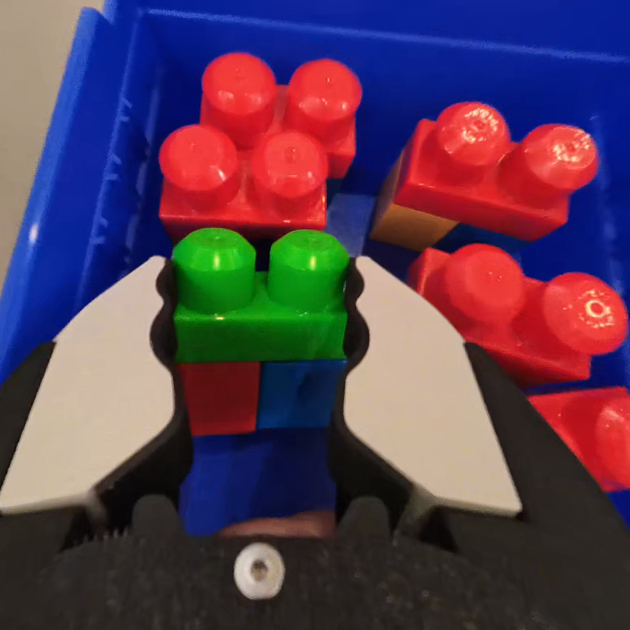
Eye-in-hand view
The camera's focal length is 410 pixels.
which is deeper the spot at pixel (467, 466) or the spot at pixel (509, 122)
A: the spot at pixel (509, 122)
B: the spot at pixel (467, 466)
A: the spot at pixel (509, 122)
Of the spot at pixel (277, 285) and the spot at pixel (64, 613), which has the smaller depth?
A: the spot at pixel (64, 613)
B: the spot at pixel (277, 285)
A: the spot at pixel (64, 613)
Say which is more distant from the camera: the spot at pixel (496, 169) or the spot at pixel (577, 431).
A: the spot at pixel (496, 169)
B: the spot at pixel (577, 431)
A: the spot at pixel (496, 169)
